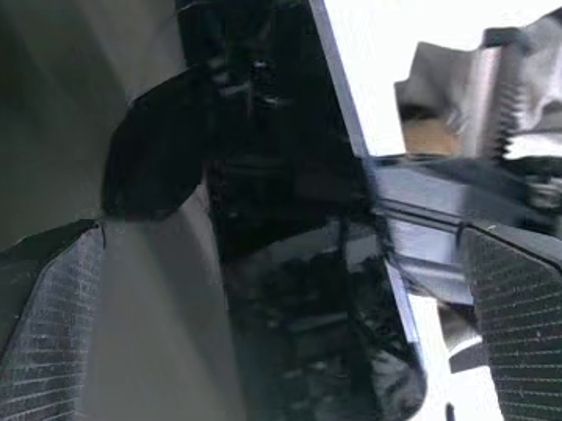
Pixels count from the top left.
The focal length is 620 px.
Estimate the true distance between the point at 476,266 and the point at 536,351. Give it in cm. Tell me briefly.
2.2 cm or so.

distance camera the point at 476,266
Give it in cm. Tell me briefly.
It's about 10.3 cm away.

Which lies at a shorter distance from the camera: the point at 235,318 or the point at 561,379? Tell me briefly.
Pretty sure it's the point at 561,379.

Which is closer to the camera if you compare the point at 393,318 and the point at 115,83? Tell me briefly.
The point at 115,83 is the nearer one.

How far does the camera sit from the point at 536,351 (cm)? Tell me briefly.
Estimated at 8.4 cm.

Please estimate how far the point at 93,188 lies from the point at 115,83. Give it in cm. Tell me briefly.
Close to 2.2 cm.

What distance is the point at 93,188 from the camera at (cm)? Tell me briefly.
About 11.7 cm from the camera.

Based on this photo, what's the distance between the point at 561,379 and the point at 393,318 (cm)? Tell me briefly.
That's roughly 5.2 cm.

